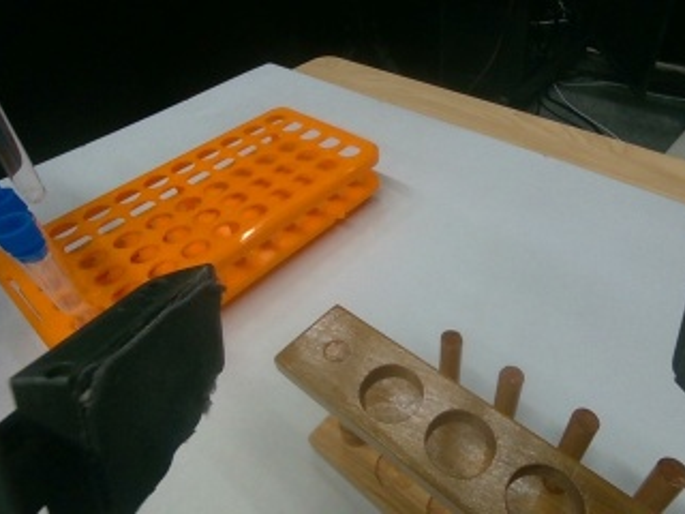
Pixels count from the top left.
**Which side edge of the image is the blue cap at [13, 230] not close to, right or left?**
Right.

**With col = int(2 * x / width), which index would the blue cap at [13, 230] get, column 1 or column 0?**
Column 0.

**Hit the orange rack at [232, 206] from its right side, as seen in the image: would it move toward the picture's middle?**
No.

